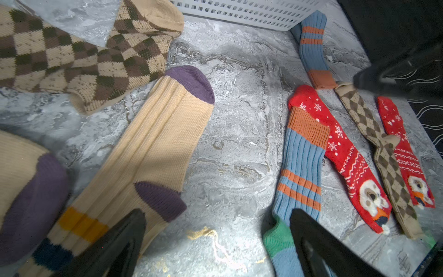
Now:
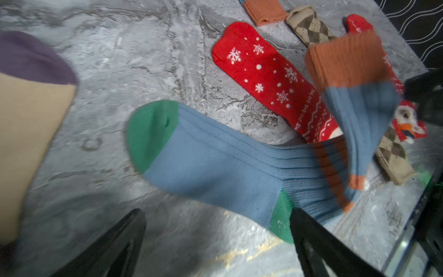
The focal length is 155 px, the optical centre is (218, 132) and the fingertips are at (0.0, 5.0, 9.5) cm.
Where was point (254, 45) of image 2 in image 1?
[315, 104]
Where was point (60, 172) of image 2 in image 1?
[202, 157]
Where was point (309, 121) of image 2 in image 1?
[350, 170]
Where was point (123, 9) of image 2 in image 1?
[238, 60]
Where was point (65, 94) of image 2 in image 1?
[209, 110]
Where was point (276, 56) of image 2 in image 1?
[329, 115]
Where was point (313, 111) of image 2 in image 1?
[353, 163]
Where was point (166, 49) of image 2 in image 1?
[260, 92]
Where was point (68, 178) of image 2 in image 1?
[205, 162]
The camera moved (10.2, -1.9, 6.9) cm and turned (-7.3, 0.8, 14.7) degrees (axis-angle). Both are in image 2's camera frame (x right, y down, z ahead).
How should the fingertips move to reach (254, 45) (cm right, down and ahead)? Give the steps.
In image 1: (315, 104)
Lens distortion: small
Without the rotation = (315, 104) rotated by (7.3, -0.8, -14.7) degrees = (303, 59)
Shift in x = 303 - 254 = 49 px
Pixels from centre = 303 - 218 = 85 px
Depth = (focal length · move right - pixels from centre · move ahead) / shift = (155 · 10.2 - 85 · 6.9) / 49 = (1581 - 586.5) / 49 = 994.5 / 49 = 20.3 cm
Right of the camera ≈ 4.7 cm
Down from the camera ≈ -10.6 cm
Offset = (right, down, depth) - fingertips = (4.7, -10.6, 20.3) - (0.0, 5.0, 9.5) = (4.7, -15.6, 10.8) cm
Between the fingers? no
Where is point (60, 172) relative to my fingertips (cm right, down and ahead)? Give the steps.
In image 1: (202, 157)
Lens distortion: small
Without the rotation = (202, 157) rotated by (7.3, -0.8, -14.7) degrees = (204, 141)
Shift in x = 204 - 60 = 144 px
Pixels from centre = 204 - 218 = -14 px
Depth = (focal length · move right - pixels from centre · move ahead) / shift = (155 · 10.2 - (-14) · 6.9) / 144 = (1581 - (-96.6)) / 144 = 1677.6 / 144 = 11.6 cm
Right of the camera = (x - centre x) · depth / focal length = (60 - 218) · 11.6 / 155 = -11.8 cm
Down from the camera = (y - centre y) · depth / focal length = (172 - 132) · 11.6 / 155 = 3.0 cm
Offset = (right, down, depth) - fingertips = (-11.8, 3.0, 11.6) - (0.0, 5.0, 9.5) = (-11.8, -2.0, 2.1) cm
Between the fingers? no
